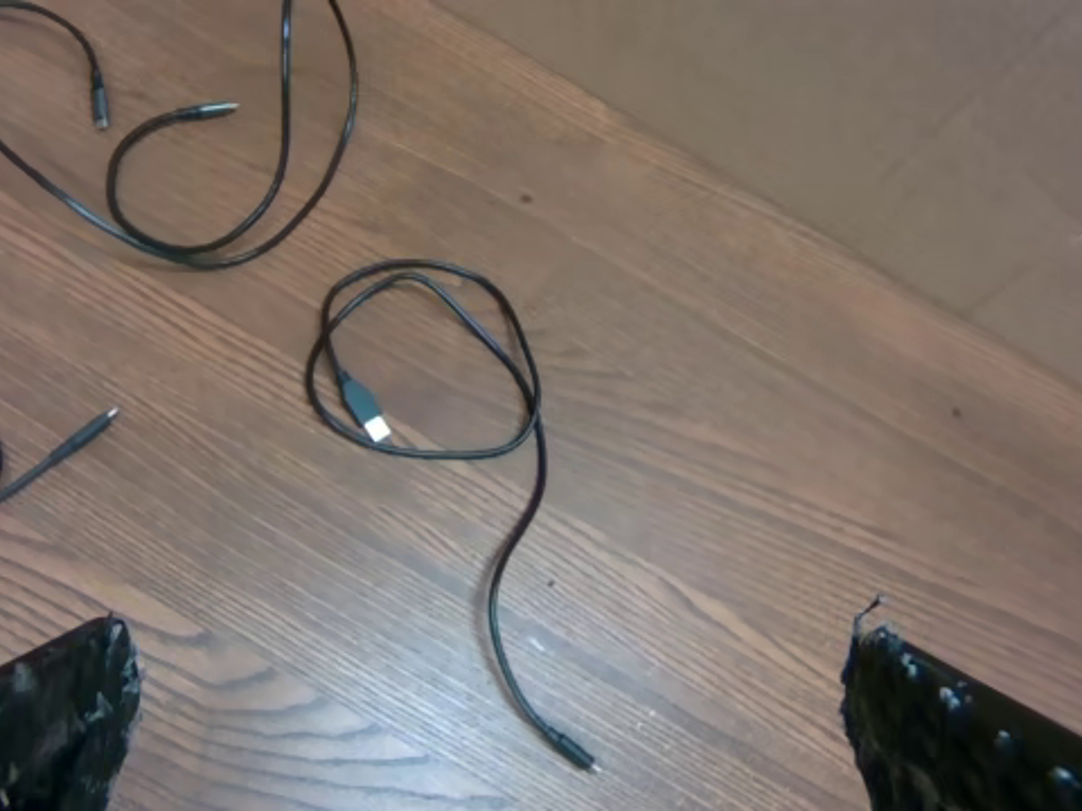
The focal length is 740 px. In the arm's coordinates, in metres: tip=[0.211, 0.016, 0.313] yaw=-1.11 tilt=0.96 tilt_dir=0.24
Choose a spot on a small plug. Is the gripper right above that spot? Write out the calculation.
Small plug: at (361, 406)
Where the gripper would land: (307, 748)
Gap right in the image ≈ 0.008 m
Gap up in the image ≈ 0.194 m
Image right, in the arm's axes = (cos(yaw), sin(yaw)) = (cos(-1.11), sin(-1.11)) = (0.445, -0.896)
Image up, in the arm's axes = (-sin(yaw), cos(yaw)) = (0.896, 0.445)
Move = gap right * image right + gap up * image up = 0.008 * (0.445, -0.896) + 0.194 * (0.896, 0.445) = (0.177, 0.079) m
New position = tip + move = (0.211, 0.016) + (0.177, 0.079) = (0.388, 0.095) m
Distance to move = sqrt(0.177^2 + 0.079^2) = 0.194 m
Lined up (within 0.02 m)? 0.194 >= 0.02, so no
